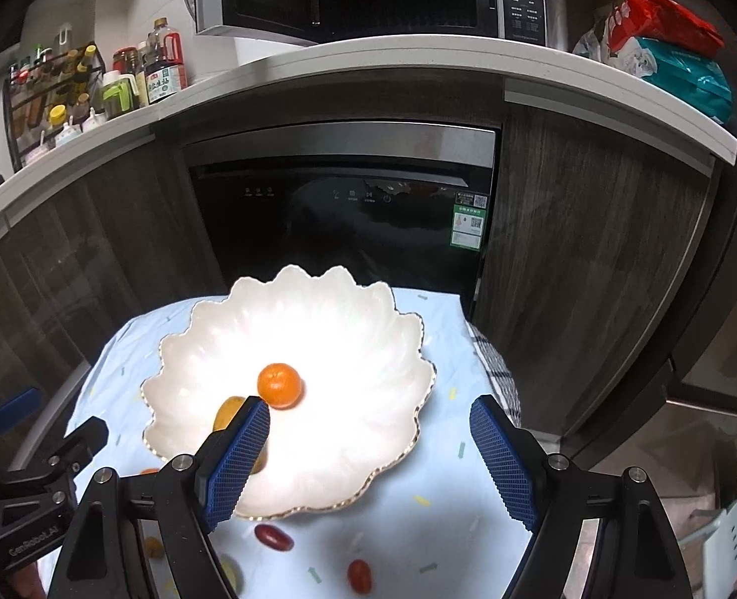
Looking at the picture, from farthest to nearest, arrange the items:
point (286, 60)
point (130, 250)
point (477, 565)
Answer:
1. point (130, 250)
2. point (286, 60)
3. point (477, 565)

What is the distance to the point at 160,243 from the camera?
56.3 centimetres

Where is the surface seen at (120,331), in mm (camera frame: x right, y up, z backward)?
(-409, -47, -385)

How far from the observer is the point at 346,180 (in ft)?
1.428

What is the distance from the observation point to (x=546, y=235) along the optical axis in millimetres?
361

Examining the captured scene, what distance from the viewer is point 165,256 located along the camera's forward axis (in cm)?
58.3

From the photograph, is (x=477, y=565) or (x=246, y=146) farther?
(x=246, y=146)

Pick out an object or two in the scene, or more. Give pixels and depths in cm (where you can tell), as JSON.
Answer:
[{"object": "microwave", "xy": [365, 1]}, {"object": "checked towel", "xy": [497, 371], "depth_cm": 31.5}, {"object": "white scalloped bowl", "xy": [365, 321], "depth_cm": 33.6}, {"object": "yellow mango", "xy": [228, 413]}, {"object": "tangerine", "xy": [279, 386], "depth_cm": 27.5}]

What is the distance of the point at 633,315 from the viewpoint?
1.159 ft

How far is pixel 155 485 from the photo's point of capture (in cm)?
5.5

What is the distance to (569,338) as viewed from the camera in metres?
0.437

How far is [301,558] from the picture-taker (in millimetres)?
178

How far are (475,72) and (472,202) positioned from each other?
17.4cm

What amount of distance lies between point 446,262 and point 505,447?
397 millimetres

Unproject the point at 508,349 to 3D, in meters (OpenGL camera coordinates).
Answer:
(0.251, -0.088, -0.509)

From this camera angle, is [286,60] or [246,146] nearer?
[286,60]

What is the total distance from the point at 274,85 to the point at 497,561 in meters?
0.618

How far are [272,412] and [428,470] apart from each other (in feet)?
0.534
